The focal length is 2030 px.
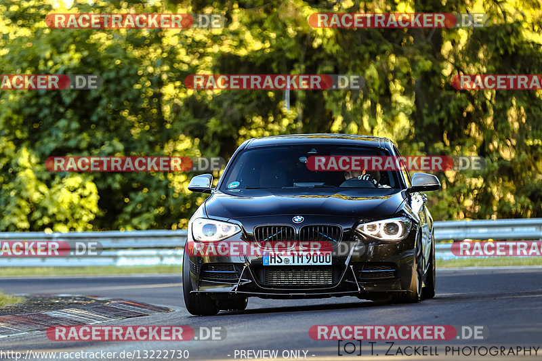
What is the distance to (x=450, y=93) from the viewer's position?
50875mm

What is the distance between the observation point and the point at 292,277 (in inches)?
689

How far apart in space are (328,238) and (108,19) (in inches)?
1769

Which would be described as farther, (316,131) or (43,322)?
(316,131)

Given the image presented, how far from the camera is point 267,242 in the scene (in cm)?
1753

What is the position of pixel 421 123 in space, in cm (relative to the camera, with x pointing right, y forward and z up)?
(380, 5122, 143)

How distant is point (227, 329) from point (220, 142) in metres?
37.2

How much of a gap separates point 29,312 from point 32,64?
33978 mm

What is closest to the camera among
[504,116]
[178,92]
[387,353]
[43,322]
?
[387,353]

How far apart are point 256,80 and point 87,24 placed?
301 inches

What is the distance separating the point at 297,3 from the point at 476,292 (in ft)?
88.8

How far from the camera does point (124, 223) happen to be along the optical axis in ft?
181

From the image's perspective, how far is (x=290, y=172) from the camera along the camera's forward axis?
20.4 meters

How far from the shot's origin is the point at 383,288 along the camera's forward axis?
1769 centimetres

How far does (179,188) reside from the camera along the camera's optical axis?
56.0m

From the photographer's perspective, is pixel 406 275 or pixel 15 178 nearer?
pixel 406 275

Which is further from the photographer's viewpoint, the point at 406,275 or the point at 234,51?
the point at 234,51

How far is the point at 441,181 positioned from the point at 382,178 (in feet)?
101

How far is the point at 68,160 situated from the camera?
5447 cm

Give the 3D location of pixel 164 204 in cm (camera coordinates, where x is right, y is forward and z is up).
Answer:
(-288, 5512, -66)

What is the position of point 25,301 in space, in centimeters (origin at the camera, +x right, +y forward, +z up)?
(-305, 2528, -151)

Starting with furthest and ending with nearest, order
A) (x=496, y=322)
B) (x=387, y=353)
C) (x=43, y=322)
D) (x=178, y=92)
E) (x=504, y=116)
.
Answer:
(x=178, y=92) → (x=504, y=116) → (x=43, y=322) → (x=496, y=322) → (x=387, y=353)

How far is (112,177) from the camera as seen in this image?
180ft
